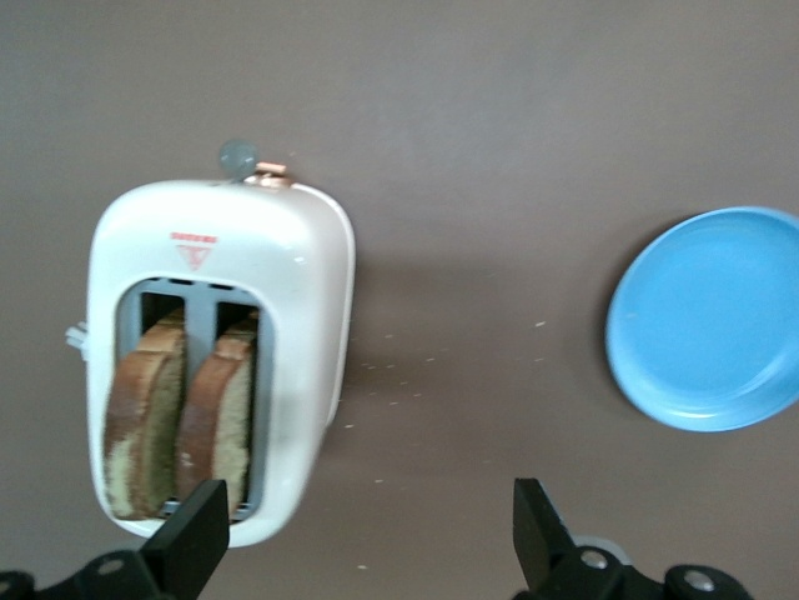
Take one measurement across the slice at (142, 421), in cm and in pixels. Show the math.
Actual size ≈ 10.1 cm
Edge pixels: (134, 519), (150, 329)
Apparent size = sqrt((150 - 134)^2 + (519 - 329)^2) = 191 px
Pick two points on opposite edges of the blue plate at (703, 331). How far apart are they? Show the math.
Actual size ≈ 19.4 cm
Edge pixels: (702, 215), (702, 430)
Apparent size = 430 - 215 = 215 px
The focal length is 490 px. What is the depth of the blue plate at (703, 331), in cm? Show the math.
Distance = focal length * actual size / apparent size = 490 * 19.4 / 215 = 44.2 cm
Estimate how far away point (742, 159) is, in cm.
40.3
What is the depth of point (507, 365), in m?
0.443
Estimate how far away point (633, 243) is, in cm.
41.9
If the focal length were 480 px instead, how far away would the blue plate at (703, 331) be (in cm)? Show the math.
Distance = focal length * actual size / apparent size = 480 * 19.4 / 215 = 43.3 cm
